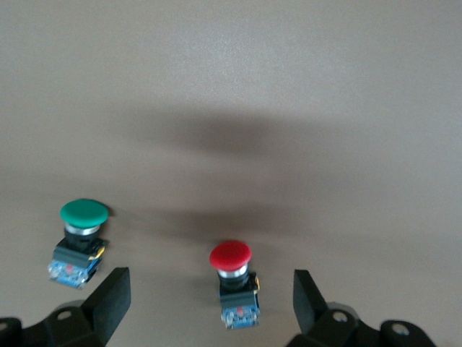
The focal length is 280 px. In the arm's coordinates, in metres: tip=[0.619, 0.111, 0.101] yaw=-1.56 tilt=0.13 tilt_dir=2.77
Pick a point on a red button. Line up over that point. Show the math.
Red button: at (232, 283)
Going straight down, the gripper lands at: (225, 213)
Error right in the image ≈ 0.006 m
Error up in the image ≈ -0.058 m
Image right, in the arm's axes = (cos(yaw), sin(yaw)) = (cos(-1.56), sin(-1.56)) = (0.011, -1.000)
Image up, in the arm's axes = (-sin(yaw), cos(yaw)) = (1.000, 0.011)
Move = error right × image right + error up × image up = 0.006 × (0.011, -1.000) + (-0.058) × (1.000, 0.011) = (-0.058, -0.007) m
Target = tip + move = (0.619, 0.111) + (-0.058, -0.007) = (0.561, 0.104) m
Length of the move = √((-0.058)² + (-0.007)²) = 0.058 m
Lined up already (within 0.02 m)? 0.058 ≥ 0.02, so no
